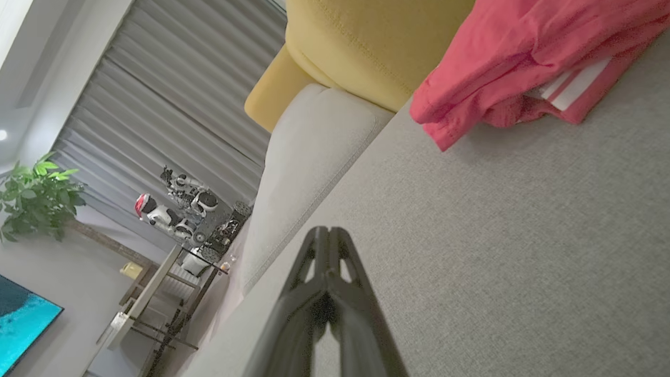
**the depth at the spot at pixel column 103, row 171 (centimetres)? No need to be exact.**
384 cm

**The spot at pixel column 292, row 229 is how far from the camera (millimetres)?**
780 mm

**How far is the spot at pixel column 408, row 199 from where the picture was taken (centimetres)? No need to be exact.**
33 cm

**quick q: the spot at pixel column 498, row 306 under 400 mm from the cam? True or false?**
True

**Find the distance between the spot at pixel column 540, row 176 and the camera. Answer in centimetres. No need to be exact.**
23 cm

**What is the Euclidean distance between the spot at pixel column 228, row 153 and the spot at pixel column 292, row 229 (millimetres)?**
3379 mm

